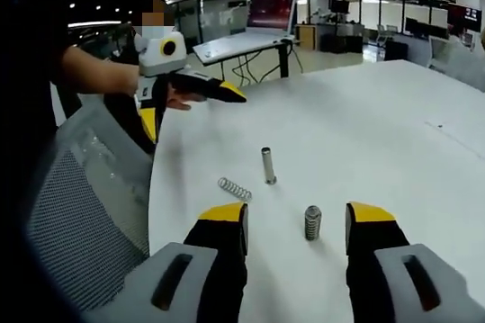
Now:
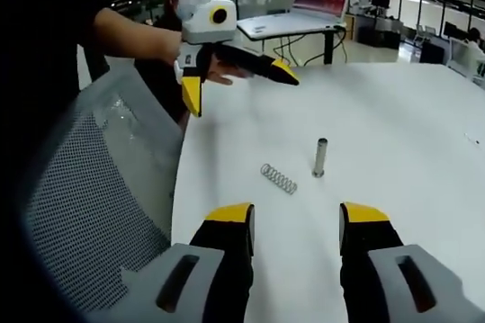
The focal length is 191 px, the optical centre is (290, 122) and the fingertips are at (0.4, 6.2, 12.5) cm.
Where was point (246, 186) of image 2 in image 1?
[209, 199]
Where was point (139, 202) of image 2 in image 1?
[118, 226]
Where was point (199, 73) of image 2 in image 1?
[155, 104]
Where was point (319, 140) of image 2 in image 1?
[263, 149]
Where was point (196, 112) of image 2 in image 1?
[154, 140]
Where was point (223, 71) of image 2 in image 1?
[180, 98]
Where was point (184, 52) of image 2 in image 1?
[142, 85]
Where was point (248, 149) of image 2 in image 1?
[209, 167]
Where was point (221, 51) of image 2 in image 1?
[176, 80]
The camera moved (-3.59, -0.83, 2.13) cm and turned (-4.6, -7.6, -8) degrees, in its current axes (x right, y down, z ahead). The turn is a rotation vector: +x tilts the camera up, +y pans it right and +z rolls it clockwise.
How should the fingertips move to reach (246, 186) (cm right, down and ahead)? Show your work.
Same point in image 1: (209, 199)
Lens distortion: too large to triangulate
Depth by eye ≈ 23.0 cm
Right of the camera ≈ -5.6 cm
Down from the camera ≈ 8.2 cm
From the fingertips = (right, down, depth) − fingertips = (-5.6, 8.2, 23.0) − (0.4, 6.2, 12.5) = (-6.0, 2.0, 10.5) cm
Would closing now pinch that exact spot? no
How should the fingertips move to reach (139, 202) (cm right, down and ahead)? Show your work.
Same point in image 1: (118, 226)
Lens distortion: too large to triangulate
Depth by eye ≈ 16.2 cm
Right of the camera ≈ -18.5 cm
Down from the camera ≈ 9.8 cm
From the fingertips = (right, down, depth) − fingertips = (-18.5, 9.8, 16.2) − (0.4, 6.2, 12.5) = (-18.9, 3.6, 3.7) cm
Would closing now pinch that exact spot? no
